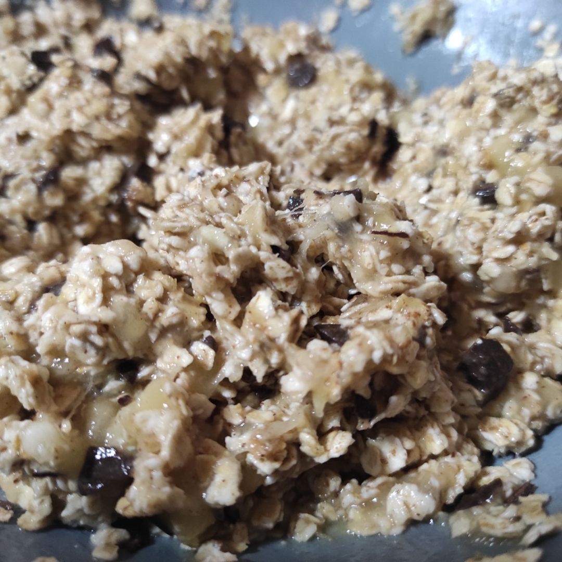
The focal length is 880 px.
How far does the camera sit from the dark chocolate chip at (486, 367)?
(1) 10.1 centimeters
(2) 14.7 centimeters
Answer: 2
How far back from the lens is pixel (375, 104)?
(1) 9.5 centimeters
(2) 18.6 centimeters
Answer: 2
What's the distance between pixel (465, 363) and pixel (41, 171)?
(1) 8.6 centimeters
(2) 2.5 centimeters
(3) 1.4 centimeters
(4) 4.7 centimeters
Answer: 1
